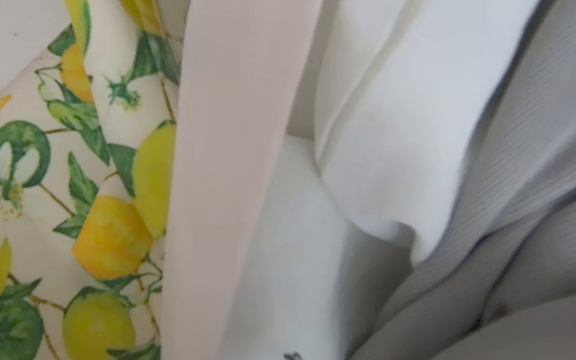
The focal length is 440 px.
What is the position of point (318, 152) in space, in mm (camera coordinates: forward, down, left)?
(103, -6, -6)

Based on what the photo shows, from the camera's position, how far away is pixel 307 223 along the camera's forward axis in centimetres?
11.2

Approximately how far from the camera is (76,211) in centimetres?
12.1

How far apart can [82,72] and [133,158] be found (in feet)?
0.14

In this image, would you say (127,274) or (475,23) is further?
(127,274)

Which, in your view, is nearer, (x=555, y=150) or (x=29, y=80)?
(x=555, y=150)

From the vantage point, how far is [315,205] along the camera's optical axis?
0.11 meters

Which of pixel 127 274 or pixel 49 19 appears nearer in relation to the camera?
pixel 127 274

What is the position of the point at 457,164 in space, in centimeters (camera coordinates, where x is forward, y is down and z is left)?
(10.1, -0.4, -3.5)

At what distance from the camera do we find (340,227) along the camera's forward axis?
118 millimetres

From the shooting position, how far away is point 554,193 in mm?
100

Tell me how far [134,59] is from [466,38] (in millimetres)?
72

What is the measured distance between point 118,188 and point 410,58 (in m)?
0.08

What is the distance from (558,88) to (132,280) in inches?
4.26

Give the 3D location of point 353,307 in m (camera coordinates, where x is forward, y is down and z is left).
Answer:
(0.127, 0.032, -0.016)

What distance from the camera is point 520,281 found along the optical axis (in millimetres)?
106

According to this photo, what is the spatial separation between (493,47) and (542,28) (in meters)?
0.01

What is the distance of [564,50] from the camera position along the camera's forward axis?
9.5 cm

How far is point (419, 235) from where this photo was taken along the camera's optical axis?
10.7 centimetres

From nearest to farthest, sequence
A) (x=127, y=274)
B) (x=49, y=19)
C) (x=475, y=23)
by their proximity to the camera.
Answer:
(x=475, y=23) < (x=127, y=274) < (x=49, y=19)

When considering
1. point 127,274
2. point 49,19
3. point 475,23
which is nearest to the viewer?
point 475,23

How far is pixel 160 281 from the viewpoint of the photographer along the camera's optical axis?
12.1 centimetres

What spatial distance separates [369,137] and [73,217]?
84 mm
